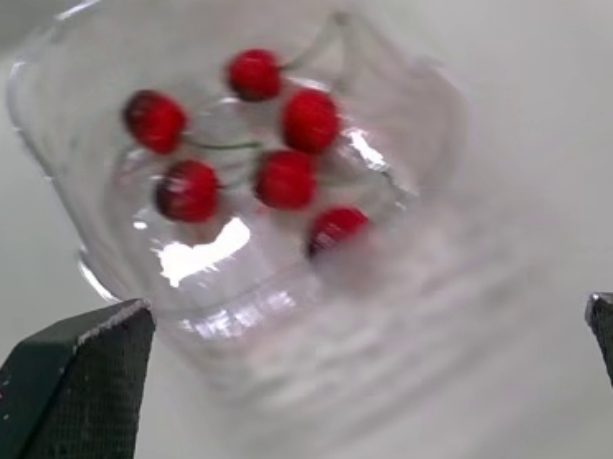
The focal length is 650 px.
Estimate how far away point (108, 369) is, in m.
0.08
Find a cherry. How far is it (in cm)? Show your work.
Location: (185, 197)
Edges: (187, 160), (187, 222)
Span in pixels = 222 - 160 = 62 px
Physical span ≈ 2.8 cm
Depth = focal length · physical span / span in pixels = 650 · 2.8 / 62 = 29.4 cm
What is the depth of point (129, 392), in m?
0.09
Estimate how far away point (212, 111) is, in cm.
32.4
